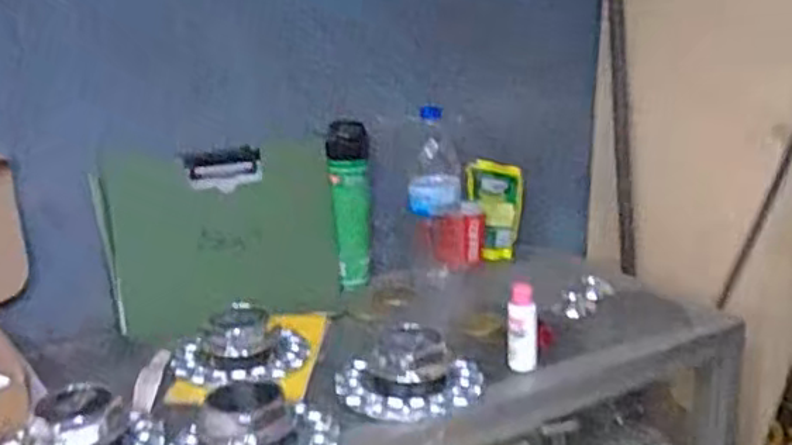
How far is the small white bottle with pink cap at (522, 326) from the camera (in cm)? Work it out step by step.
Opposite edges: (522, 281), (522, 373)
Real size ~ 10.7 cm
Size in the image = 373 - 281 = 92 px
Focal length ~ 800 px
Depth = focal length * real size / size in the image = 800 * 10.7 / 92 = 93.0 cm
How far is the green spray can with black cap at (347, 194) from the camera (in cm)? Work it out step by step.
Opposite edges: (345, 118), (352, 289)
Real size ~ 25.5 cm
Size in the image = sqrt((352 - 345)**2 + (289 - 118)**2) = 171 px
Depth = focal length * real size / size in the image = 800 * 25.5 / 171 = 119.3 cm
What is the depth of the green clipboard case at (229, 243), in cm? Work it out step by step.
Opposite edges: (102, 241), (334, 241)
Real size ~ 32.4 cm
Size in the image = 334 - 102 = 232 px
Depth = focal length * real size / size in the image = 800 * 32.4 / 232 = 111.7 cm
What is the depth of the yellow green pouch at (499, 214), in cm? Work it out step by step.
Opposite edges: (491, 160), (491, 261)
Real size ~ 16.7 cm
Size in the image = 261 - 160 = 101 px
Depth = focal length * real size / size in the image = 800 * 16.7 / 101 = 132.3 cm
